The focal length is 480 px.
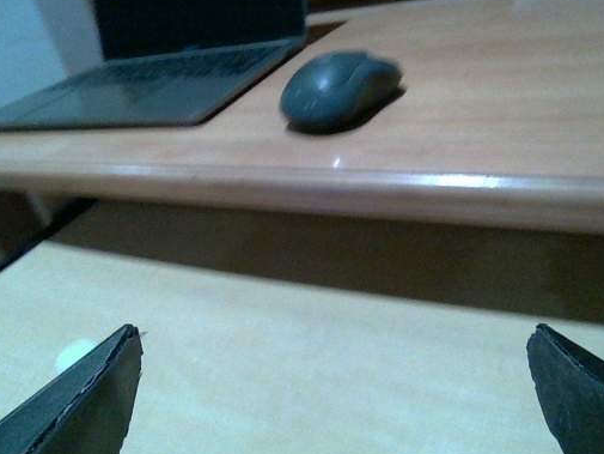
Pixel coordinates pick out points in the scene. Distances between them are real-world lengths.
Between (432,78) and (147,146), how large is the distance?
220mm

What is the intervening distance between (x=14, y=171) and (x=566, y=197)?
38.9cm

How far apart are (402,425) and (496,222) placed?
109 mm

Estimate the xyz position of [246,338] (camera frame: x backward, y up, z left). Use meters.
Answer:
(-0.295, -0.069, 0.034)

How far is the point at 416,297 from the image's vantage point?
295 millimetres

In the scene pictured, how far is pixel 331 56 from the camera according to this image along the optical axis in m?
0.317

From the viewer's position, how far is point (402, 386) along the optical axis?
0.243 meters

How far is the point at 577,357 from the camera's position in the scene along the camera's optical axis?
0.088 meters

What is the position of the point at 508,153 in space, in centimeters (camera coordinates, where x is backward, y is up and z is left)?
(-24.7, 3.7, -10.6)

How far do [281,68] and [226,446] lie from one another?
0.350 meters

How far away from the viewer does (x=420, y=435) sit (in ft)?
0.720

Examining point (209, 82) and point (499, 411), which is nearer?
point (499, 411)

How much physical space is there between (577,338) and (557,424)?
0.600 ft

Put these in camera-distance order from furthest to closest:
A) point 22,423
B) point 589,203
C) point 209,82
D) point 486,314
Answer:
point 209,82 > point 486,314 > point 589,203 > point 22,423

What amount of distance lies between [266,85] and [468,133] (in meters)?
0.212

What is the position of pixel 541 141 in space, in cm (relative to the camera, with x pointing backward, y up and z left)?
(-25.1, 4.4, -12.5)

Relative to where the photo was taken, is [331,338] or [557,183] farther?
[331,338]

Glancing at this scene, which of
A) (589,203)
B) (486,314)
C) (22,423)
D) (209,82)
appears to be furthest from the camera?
(209,82)

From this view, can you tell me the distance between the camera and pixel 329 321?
0.292 m

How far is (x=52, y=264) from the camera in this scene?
1.368 feet

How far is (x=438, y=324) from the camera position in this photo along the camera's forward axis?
274 mm

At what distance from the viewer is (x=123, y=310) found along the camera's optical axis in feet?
1.127

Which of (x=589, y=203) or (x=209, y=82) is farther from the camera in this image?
(x=209, y=82)
